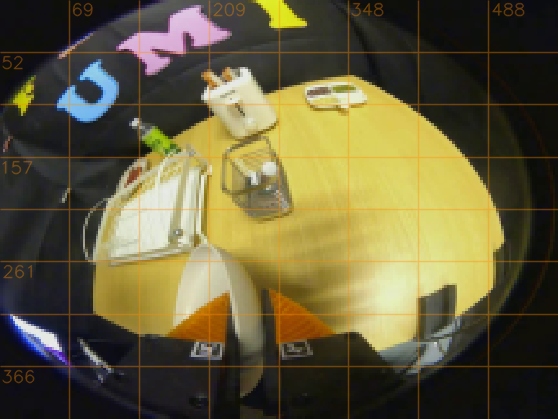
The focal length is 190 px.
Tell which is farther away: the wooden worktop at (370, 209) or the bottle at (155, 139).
The bottle sits farther back.

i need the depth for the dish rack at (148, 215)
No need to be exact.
Estimated at 412 millimetres.

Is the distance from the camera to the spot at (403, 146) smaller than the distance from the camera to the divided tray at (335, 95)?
Yes

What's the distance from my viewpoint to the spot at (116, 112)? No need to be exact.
The camera is 443 millimetres from the spot at (116, 112).

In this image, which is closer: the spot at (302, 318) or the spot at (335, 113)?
the spot at (302, 318)

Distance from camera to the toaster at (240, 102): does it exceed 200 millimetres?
Yes

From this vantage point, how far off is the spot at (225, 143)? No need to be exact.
The spot at (225, 143) sits about 443 millimetres away.

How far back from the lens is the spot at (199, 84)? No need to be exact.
Roughly 489 millimetres.

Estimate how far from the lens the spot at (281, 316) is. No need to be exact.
That's 94 millimetres.

